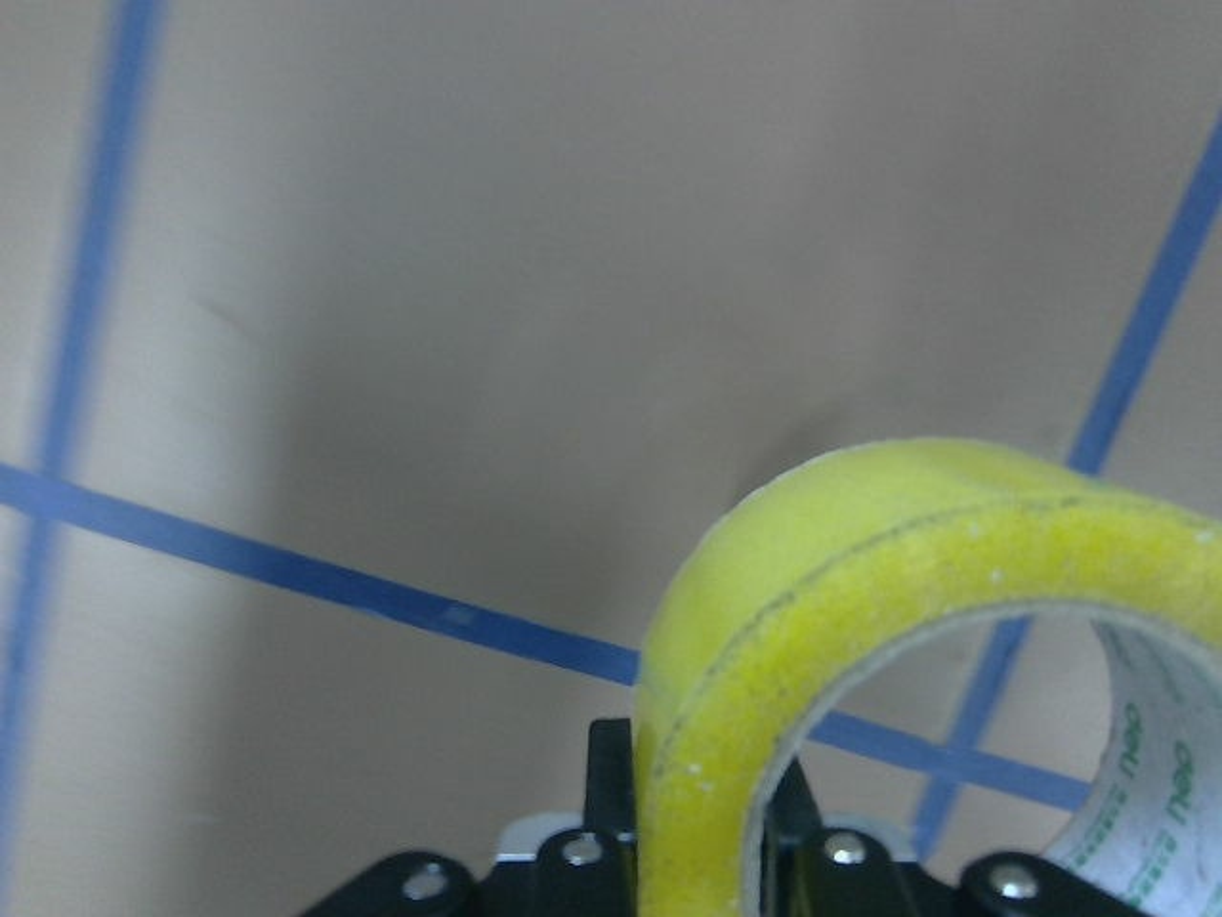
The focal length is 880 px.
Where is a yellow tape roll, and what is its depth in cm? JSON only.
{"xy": [884, 543], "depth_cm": 11.7}
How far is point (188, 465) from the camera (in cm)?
24.6
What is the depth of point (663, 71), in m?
0.226
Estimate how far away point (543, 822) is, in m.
0.131
